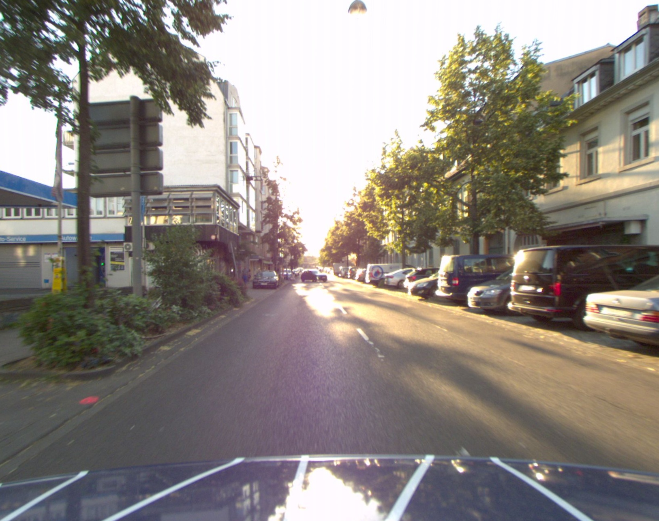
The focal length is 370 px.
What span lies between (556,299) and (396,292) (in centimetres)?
1612

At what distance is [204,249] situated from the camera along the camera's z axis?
26634mm

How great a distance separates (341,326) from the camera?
33.3 ft

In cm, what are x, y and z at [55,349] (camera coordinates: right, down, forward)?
(-395, 128, 498)

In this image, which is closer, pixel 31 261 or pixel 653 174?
pixel 653 174

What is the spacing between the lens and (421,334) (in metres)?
9.13

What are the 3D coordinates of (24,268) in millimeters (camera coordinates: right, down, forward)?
(-21922, 597, 24907)

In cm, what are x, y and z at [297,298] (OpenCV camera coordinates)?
(-184, 208, 2005)

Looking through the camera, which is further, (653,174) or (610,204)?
(610,204)

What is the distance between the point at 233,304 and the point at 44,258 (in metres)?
20.0

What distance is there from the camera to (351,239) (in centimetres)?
5763

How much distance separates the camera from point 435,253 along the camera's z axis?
36689mm

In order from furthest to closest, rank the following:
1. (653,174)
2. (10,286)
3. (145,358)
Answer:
(10,286) > (653,174) > (145,358)

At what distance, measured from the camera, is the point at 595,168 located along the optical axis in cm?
1705

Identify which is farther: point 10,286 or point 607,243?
point 10,286

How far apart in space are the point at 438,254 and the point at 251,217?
67.1 ft

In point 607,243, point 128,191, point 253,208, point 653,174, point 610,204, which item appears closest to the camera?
point 128,191

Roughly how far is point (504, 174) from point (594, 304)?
11139 mm

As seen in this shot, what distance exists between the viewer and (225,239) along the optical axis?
2763 centimetres

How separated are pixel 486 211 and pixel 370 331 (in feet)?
41.0

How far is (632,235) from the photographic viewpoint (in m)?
14.4

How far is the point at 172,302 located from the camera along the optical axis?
29.6ft

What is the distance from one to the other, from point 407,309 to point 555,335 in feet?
20.8
